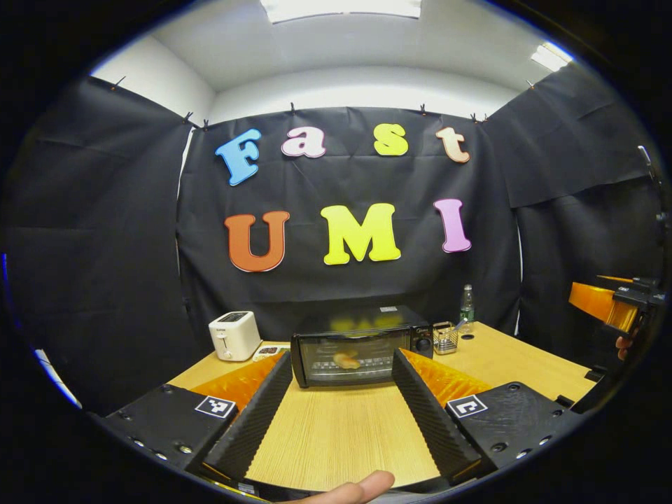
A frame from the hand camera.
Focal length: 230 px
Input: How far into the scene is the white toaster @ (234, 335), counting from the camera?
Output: 57.6 centimetres
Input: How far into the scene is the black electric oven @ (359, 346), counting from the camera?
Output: 44.8 centimetres
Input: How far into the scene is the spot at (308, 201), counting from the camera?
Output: 95.9 centimetres
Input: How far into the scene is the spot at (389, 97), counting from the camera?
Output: 107.0 centimetres
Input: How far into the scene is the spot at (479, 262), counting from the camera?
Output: 89.0 centimetres
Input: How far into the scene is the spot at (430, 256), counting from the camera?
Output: 90.5 centimetres
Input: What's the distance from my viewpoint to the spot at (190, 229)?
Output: 87.2 centimetres
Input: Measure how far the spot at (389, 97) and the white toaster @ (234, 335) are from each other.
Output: 161.4 centimetres
